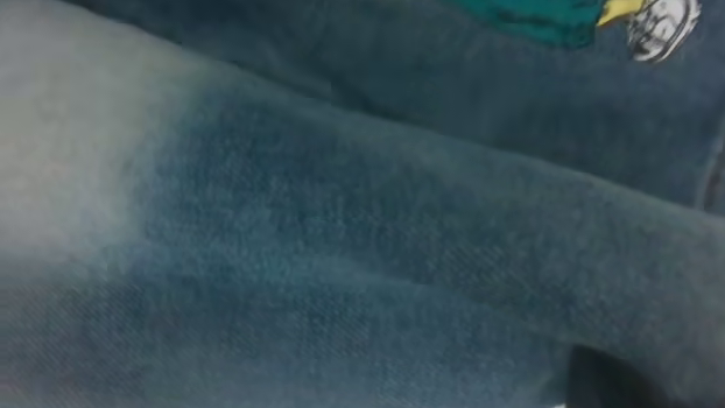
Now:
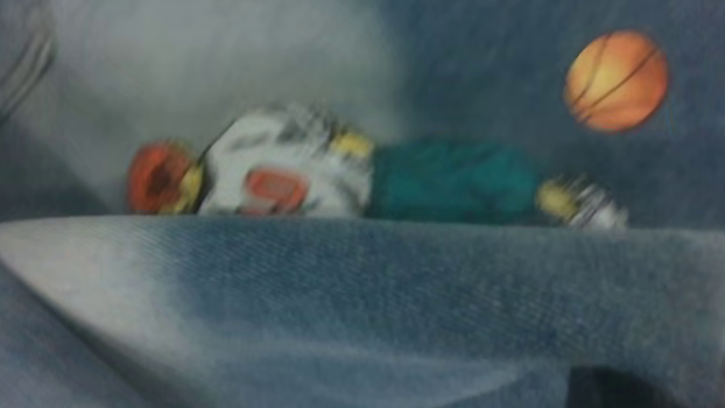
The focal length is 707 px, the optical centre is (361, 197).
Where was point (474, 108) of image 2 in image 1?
out of view
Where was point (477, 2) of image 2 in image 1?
out of view
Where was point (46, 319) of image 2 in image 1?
out of view
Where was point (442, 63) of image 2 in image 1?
out of view
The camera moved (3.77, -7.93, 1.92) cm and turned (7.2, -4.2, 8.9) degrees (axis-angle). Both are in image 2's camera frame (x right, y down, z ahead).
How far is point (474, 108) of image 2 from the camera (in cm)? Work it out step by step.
Match in image 1: out of view, so can't triangulate
Estimated depth ≈ 22.4 cm
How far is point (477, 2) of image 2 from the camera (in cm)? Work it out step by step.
Match in image 1: out of view, so can't triangulate
Estimated depth ≈ 22.2 cm
